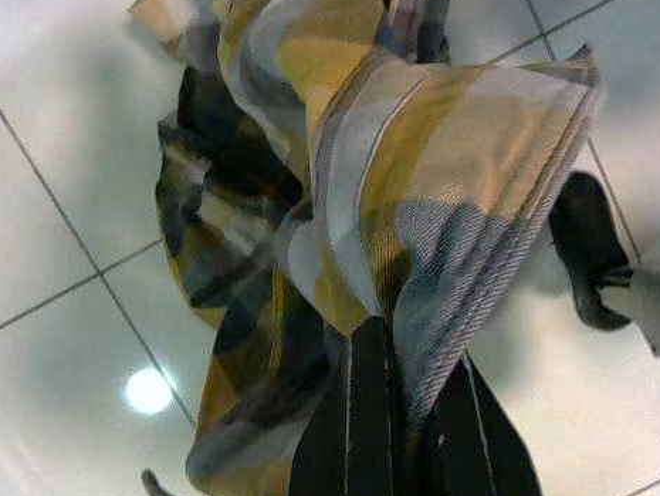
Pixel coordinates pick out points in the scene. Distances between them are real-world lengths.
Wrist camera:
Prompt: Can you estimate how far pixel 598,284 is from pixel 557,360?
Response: 0.119 metres

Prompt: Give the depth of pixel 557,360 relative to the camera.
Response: 0.682 metres

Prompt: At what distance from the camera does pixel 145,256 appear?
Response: 0.666 metres

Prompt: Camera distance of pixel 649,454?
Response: 0.699 metres

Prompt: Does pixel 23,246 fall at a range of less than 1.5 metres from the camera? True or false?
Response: true

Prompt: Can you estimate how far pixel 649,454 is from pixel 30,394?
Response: 0.763 metres

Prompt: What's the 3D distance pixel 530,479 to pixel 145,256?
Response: 0.642 metres

